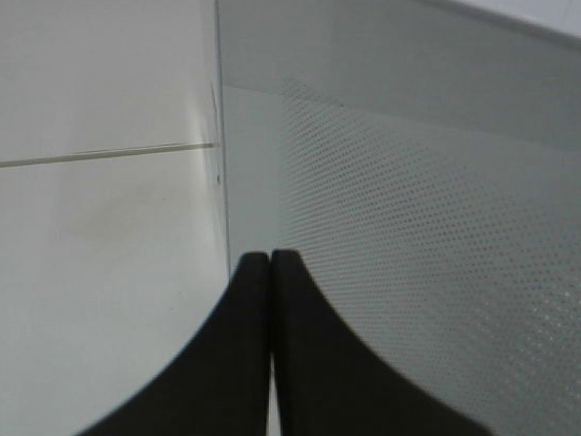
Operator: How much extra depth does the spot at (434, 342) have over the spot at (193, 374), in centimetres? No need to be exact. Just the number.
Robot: 13
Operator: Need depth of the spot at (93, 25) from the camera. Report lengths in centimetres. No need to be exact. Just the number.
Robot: 79
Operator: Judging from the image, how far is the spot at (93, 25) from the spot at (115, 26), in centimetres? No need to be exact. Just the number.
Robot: 3
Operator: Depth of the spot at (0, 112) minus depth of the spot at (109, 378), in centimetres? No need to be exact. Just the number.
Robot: 25
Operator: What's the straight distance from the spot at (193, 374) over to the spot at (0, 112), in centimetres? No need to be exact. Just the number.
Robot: 62
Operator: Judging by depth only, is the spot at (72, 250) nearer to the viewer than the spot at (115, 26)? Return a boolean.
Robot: true
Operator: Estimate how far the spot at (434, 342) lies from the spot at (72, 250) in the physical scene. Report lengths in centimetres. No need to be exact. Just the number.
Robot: 31
